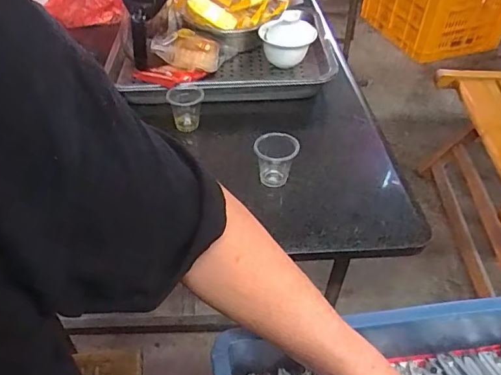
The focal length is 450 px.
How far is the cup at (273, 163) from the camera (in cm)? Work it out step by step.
Opposite edges: (276, 132), (276, 188)
True size ≈ 7.0 cm
Size in pixels = 188 − 132 = 56 px
Distance = focal length × true size / size in pixels = 450 × 7.0 / 56 = 56.2 cm
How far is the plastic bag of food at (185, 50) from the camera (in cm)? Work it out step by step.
Opposite edges: (151, 42), (219, 57)
True size ≈ 10.8 cm
Size in pixels = √((219 − 151)² + (57 − 42)²) = 70 px
Distance = focal length × true size / size in pixels = 450 × 10.8 / 70 = 69.4 cm
